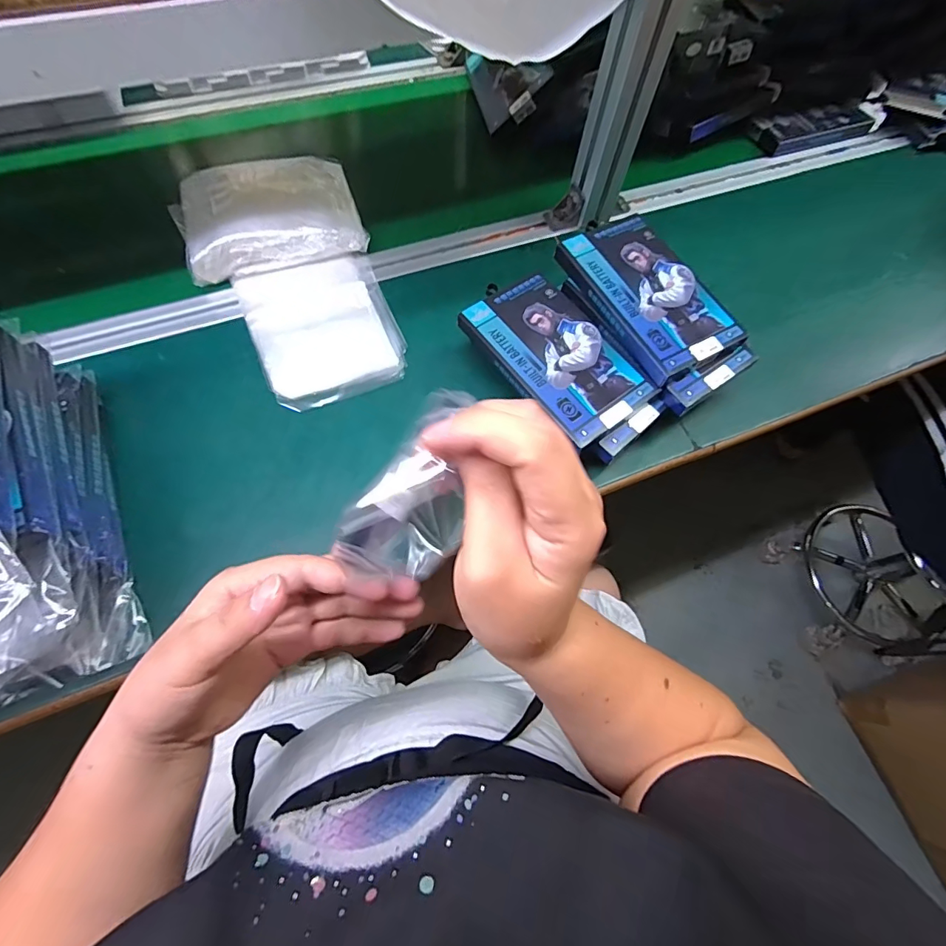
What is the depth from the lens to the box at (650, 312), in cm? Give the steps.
Edges: (592, 230), (703, 364)
Physical size across the line of sight ≈ 15.8 cm
Size in pixels = sqrt((703 - 592)^2 + (364 - 230)^2) = 174 px
Focal length ≈ 460 px
Distance from the camera = focal length * physical size / size in pixels = 460 * 15.8 / 174 = 41.8 cm
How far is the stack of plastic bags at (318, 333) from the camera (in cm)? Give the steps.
Edges: (302, 265), (346, 398)
Physical size across the line of sight ≈ 13.9 cm
Size in pixels = sqrt((346 - 302)^2 + (398 - 265)^2) = 140 px
Distance from the camera = focal length * physical size / size in pixels = 460 * 13.9 / 140 = 45.7 cm
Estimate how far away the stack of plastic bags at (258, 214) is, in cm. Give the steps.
Edges: (180, 231), (352, 195)
Physical size across the line of sight ≈ 18.7 cm
Size in pixels = sqrt((352 - 180)^2 + (231 - 195)^2) = 176 px
Distance from the camera = focal length * physical size / size in pixels = 460 * 18.7 / 176 = 48.9 cm
